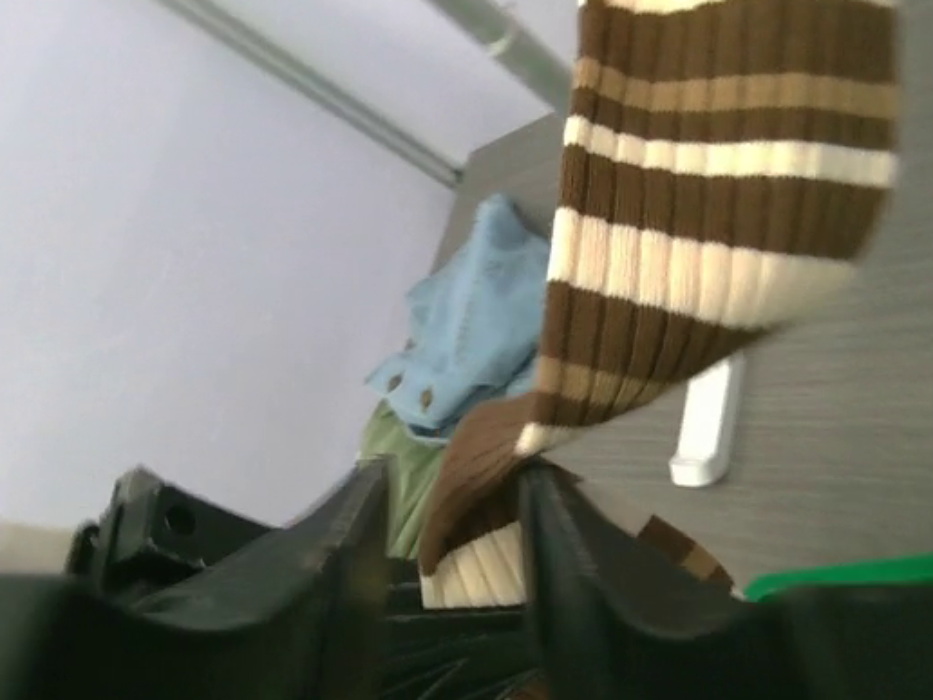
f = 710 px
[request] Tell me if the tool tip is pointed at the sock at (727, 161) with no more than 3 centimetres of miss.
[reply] No.
